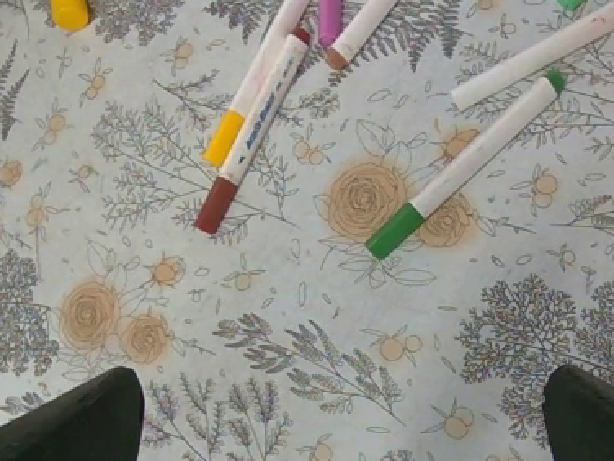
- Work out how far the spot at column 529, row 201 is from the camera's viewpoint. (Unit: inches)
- about 13.0 in
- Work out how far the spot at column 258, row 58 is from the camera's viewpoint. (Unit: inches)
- about 15.8 in
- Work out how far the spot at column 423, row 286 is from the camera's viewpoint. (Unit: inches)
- about 13.3 in
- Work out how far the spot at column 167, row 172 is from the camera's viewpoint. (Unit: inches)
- about 16.3 in
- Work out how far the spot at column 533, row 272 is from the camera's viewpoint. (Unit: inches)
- about 12.6 in
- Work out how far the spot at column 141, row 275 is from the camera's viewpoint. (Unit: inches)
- about 15.8 in
